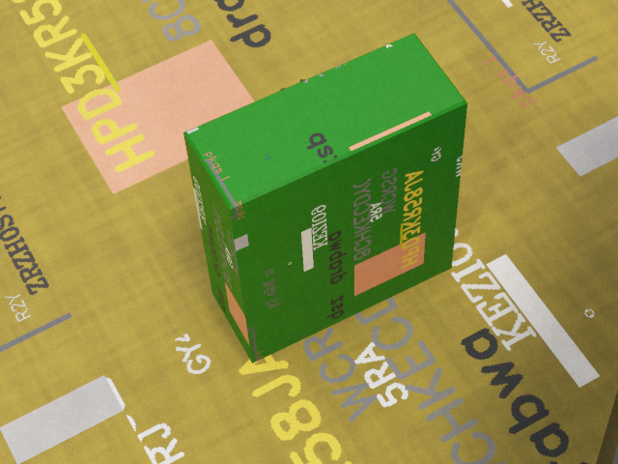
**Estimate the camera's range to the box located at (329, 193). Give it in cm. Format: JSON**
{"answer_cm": 39.7}

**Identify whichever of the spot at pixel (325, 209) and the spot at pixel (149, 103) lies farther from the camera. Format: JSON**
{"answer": "spot at pixel (149, 103)"}

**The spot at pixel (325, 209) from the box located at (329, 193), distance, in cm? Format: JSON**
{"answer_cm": 0.7}

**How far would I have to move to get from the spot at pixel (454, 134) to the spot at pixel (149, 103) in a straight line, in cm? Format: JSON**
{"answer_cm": 14.9}

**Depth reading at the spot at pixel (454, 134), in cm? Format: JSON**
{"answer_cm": 40.6}

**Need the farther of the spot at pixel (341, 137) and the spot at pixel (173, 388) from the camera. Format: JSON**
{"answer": "spot at pixel (173, 388)"}

